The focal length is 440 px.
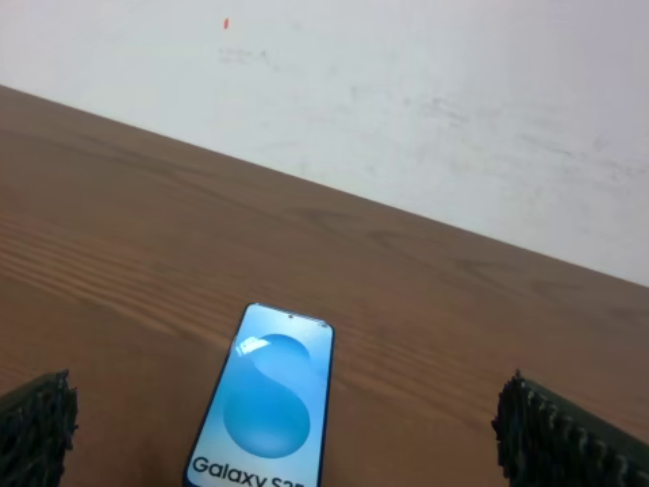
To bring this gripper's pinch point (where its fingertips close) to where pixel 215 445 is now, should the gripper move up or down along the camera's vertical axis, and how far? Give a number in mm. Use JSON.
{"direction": "down", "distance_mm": 82}

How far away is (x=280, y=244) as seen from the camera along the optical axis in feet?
1.51

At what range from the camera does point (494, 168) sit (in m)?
0.59

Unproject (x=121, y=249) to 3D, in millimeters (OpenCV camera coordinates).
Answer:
(-181, 5, 377)

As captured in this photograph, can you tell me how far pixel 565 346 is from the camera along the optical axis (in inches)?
17.88

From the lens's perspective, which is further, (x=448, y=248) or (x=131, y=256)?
(x=448, y=248)

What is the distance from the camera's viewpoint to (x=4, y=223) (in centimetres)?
35.7

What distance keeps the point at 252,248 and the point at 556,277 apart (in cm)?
40.2

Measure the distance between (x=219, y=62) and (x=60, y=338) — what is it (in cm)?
39.7

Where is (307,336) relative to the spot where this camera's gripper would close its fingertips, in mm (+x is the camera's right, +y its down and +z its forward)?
(-5, 39, 249)

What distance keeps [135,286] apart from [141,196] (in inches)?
5.89

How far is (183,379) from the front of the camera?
28.6 centimetres

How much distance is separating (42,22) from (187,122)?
22.1cm

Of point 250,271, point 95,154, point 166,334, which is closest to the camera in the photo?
point 166,334

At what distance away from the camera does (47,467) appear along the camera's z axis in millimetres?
83

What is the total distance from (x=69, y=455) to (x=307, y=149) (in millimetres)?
454

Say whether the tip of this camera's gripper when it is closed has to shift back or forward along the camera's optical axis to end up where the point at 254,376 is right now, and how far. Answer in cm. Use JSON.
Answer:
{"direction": "forward", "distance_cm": 20.1}

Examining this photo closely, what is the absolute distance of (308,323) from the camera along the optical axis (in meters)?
0.36

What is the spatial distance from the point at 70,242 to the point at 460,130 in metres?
0.46

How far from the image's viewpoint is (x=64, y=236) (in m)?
0.37

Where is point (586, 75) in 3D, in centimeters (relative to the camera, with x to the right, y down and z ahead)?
(30.0, -19.4, 52.8)

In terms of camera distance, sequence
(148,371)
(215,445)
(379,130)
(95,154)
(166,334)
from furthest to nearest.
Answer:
(379,130) → (95,154) → (166,334) → (148,371) → (215,445)

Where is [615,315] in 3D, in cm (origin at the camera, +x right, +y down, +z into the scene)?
(34.4, 8.6, 54.7)

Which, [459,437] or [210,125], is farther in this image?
[210,125]

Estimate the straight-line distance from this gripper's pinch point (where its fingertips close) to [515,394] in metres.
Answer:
0.05

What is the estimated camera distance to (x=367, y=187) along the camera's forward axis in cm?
61.1

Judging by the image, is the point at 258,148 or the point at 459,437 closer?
the point at 459,437
